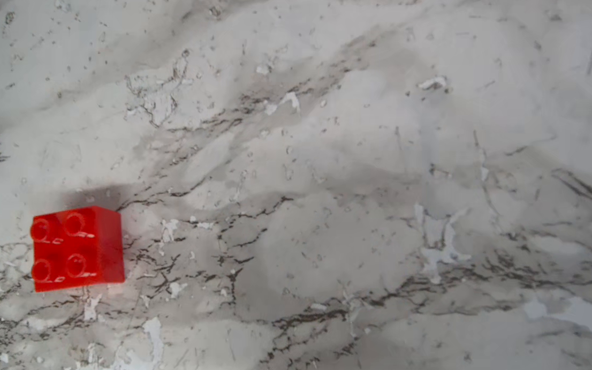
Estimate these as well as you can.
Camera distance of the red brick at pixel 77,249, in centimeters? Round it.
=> 14
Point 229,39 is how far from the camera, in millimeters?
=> 180
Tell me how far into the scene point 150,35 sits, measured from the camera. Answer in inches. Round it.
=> 7
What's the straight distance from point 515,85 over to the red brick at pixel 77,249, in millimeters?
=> 194
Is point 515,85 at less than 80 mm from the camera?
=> No
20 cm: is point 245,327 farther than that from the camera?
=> No
